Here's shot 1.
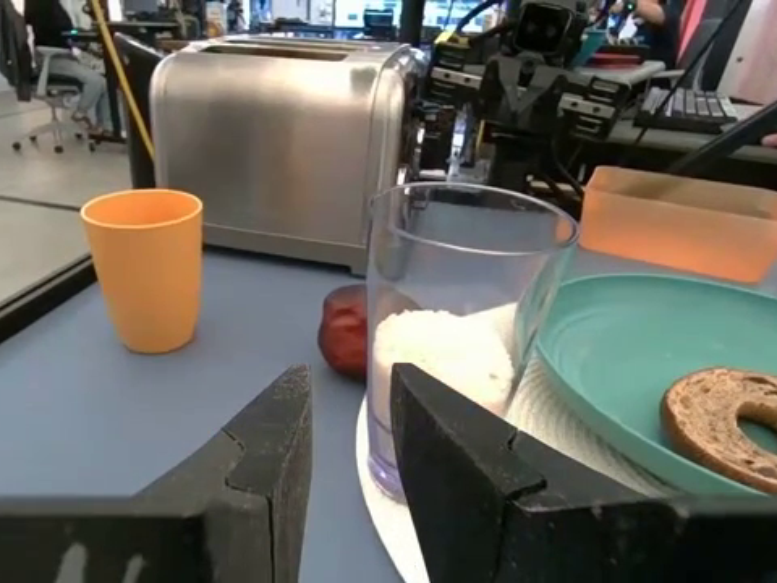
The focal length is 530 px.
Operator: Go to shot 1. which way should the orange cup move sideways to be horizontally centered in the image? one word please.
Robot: right
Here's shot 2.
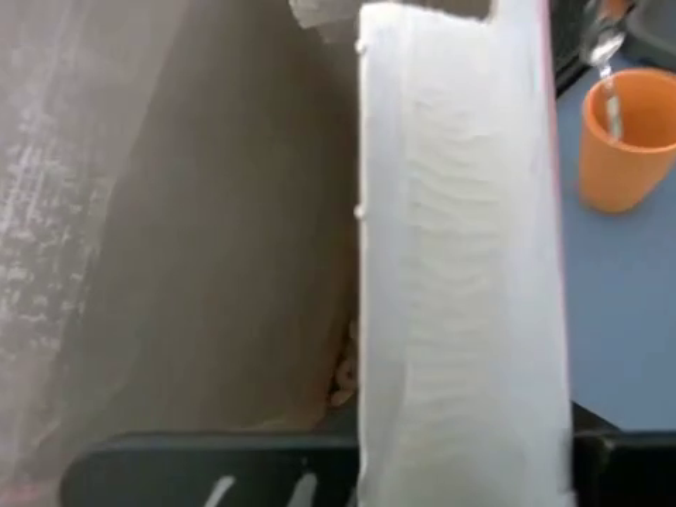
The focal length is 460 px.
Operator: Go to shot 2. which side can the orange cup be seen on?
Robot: right
